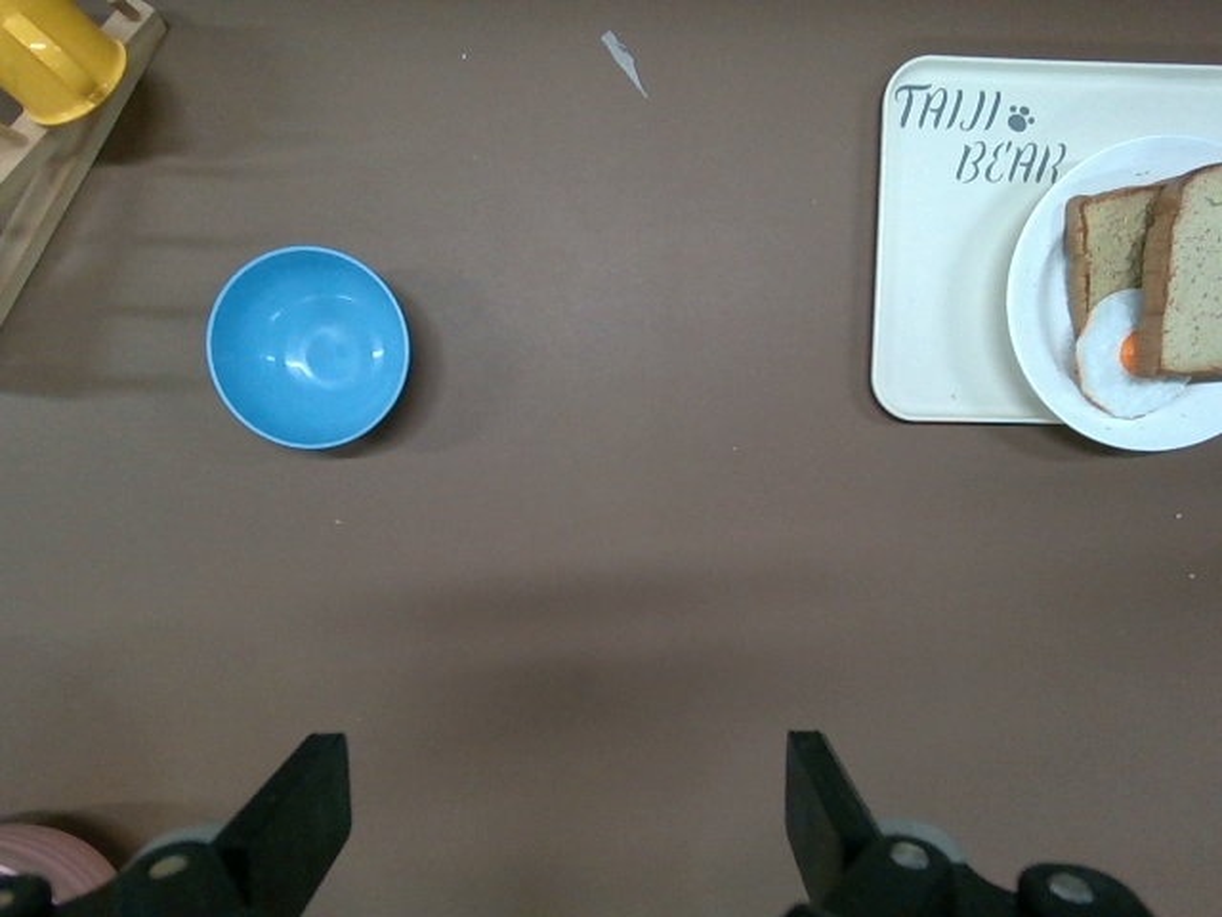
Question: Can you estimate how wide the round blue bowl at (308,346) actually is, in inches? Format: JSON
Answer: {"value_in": 5.3}

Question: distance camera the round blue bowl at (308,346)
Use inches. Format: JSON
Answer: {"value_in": 20.9}

